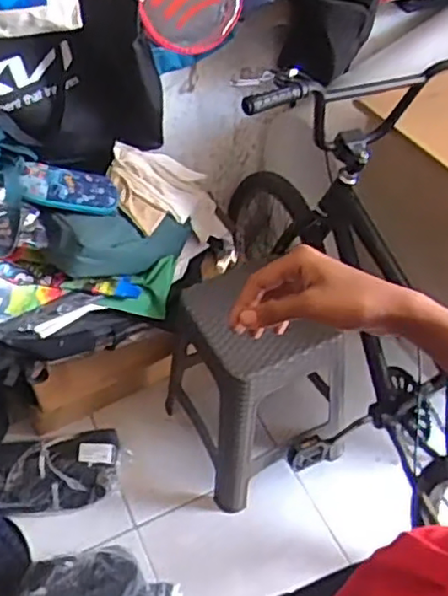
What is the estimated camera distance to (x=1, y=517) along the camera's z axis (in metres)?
1.480

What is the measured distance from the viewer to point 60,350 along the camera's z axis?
53.68 inches

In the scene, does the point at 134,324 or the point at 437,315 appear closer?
the point at 437,315

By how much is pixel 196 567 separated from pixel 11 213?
874 mm

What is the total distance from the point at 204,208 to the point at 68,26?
585 mm

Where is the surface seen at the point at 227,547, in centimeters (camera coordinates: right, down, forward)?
(0.5, 56.0, 151.2)

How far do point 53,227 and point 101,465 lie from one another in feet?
1.977

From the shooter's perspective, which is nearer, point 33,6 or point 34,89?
point 33,6

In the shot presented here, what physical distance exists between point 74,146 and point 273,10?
51.8cm

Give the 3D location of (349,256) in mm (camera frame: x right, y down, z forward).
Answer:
(294, -100, 1518)

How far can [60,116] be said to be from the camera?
1298 mm

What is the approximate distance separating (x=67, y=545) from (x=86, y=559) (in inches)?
6.55

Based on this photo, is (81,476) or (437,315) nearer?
(437,315)

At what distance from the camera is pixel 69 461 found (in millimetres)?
1531

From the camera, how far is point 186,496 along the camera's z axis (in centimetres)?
156.8

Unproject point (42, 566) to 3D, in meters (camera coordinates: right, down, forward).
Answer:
(-0.372, 0.545, 1.346)

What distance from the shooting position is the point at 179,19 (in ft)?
3.879

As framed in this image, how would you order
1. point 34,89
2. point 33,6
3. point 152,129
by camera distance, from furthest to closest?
point 152,129 → point 34,89 → point 33,6

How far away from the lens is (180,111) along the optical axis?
1.549 meters

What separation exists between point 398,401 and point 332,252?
1.204 feet

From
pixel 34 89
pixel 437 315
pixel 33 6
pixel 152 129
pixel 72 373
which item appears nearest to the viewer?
pixel 437 315

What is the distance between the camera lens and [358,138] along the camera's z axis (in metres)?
1.297

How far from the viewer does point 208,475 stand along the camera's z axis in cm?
161.3
